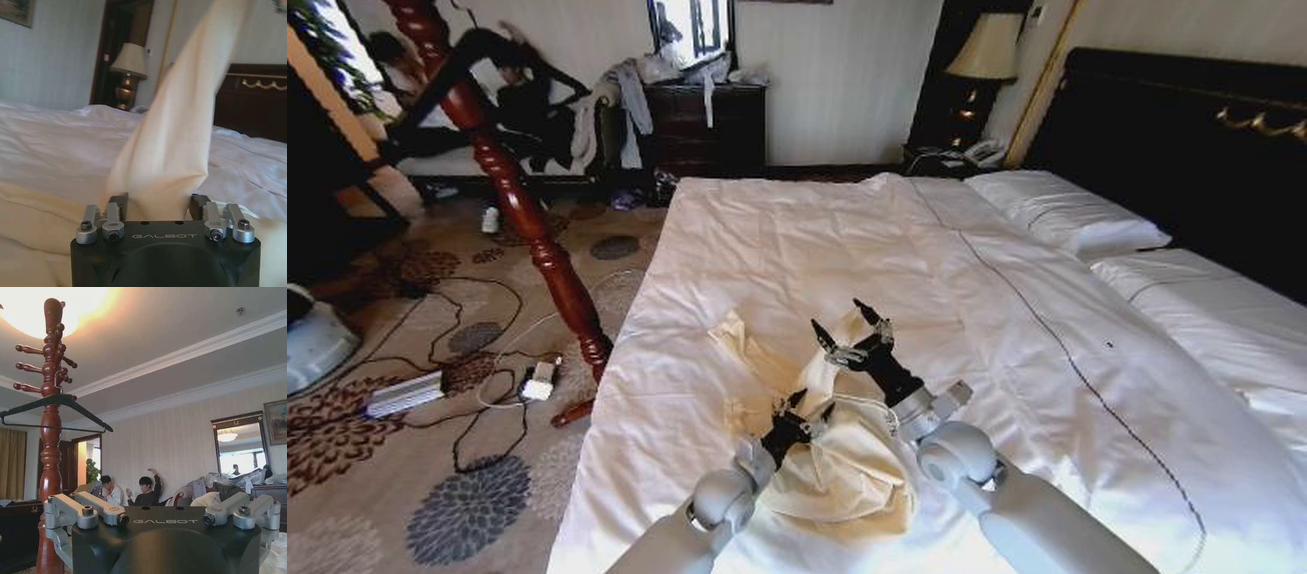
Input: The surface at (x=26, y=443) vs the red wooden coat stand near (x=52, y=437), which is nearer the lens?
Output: red wooden coat stand near (x=52, y=437)
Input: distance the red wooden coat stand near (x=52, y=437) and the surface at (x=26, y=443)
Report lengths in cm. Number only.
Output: 497
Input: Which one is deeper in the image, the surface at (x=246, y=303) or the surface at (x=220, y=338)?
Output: surface at (x=220, y=338)
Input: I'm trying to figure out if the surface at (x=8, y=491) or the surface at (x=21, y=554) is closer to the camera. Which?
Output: surface at (x=21, y=554)
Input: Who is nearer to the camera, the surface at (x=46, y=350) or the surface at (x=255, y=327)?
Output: surface at (x=46, y=350)
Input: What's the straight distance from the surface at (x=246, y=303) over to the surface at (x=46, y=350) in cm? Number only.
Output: 214
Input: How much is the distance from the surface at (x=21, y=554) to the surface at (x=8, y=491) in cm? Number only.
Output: 231
